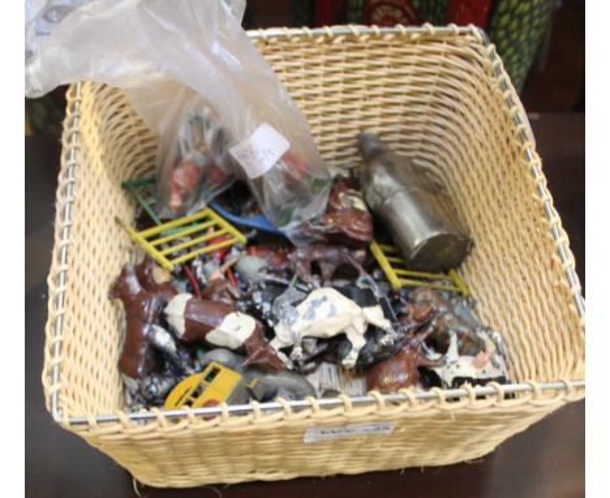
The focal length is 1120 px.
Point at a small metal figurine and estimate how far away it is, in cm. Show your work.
Position in the image: (141, 330)
Endpoints: (130, 265), (134, 395)
Span in pixels = √((134 − 130)² + (395 − 265)²) = 130 px
Actual span ≈ 7.8 cm
Distance from the camera = focal length × actual span ÷ span in pixels = 1120 × 7.8 ÷ 130 = 67.2 cm
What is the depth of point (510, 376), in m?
0.683
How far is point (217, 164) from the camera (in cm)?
73.7
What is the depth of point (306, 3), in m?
0.892
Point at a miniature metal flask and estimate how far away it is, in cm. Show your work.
Position in the image: (411, 207)
Endpoints: (360, 133), (454, 267)
Span in pixels = √((454 − 360)² + (267 − 133)²) = 164 px
Actual span ≈ 10.7 cm
Distance from the camera = focal length × actual span ÷ span in pixels = 1120 × 10.7 ÷ 164 = 73.1 cm
